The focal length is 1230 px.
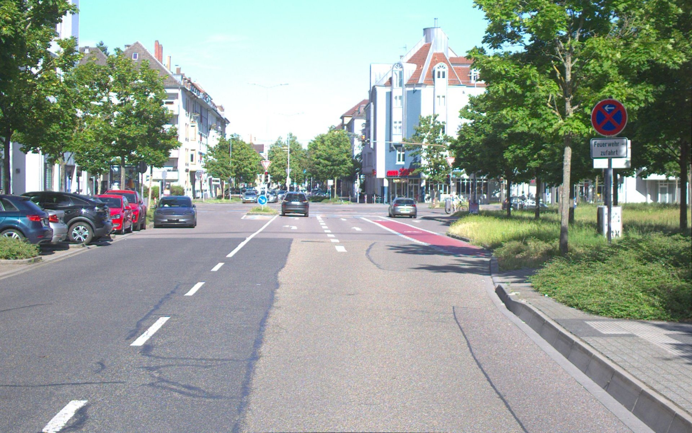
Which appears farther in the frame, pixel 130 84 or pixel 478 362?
pixel 130 84

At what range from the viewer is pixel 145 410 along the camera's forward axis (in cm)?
844

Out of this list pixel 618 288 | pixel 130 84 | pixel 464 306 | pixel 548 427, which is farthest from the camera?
pixel 130 84

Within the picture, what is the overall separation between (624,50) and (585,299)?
1160 cm

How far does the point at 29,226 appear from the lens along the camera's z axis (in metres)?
28.9

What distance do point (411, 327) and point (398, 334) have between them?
68 centimetres

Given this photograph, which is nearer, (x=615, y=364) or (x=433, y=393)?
(x=433, y=393)

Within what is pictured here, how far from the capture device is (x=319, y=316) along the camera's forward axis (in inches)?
592

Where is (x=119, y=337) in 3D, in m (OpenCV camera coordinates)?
(-2.27, 1.26, 12.50)

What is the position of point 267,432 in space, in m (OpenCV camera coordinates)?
(-0.49, 1.39, 7.84)

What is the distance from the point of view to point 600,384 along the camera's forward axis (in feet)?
34.3

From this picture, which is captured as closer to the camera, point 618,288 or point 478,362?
point 478,362

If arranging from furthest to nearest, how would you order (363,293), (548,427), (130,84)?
(130,84)
(363,293)
(548,427)

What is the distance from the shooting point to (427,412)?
335 inches

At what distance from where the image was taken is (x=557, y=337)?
13572mm

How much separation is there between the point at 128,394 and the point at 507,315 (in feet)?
25.9

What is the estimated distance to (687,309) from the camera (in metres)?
13.8

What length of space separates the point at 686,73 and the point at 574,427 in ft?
84.8

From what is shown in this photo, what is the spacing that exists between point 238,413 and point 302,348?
3.55 meters

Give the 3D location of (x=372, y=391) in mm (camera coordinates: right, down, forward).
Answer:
(217, 1363, 9458)

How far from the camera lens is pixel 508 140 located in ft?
219

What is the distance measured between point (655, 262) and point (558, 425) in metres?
7.63

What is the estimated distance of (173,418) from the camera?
327 inches
